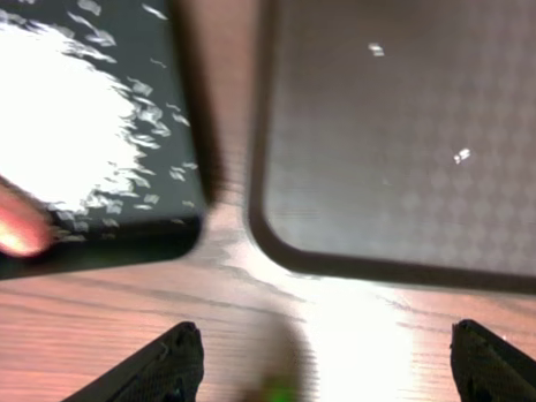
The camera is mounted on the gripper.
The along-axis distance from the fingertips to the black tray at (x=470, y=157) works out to 7.1 in.
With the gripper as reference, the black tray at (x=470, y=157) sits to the right.
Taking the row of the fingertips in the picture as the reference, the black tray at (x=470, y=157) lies above it.
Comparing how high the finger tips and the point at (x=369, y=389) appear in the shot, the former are higher.
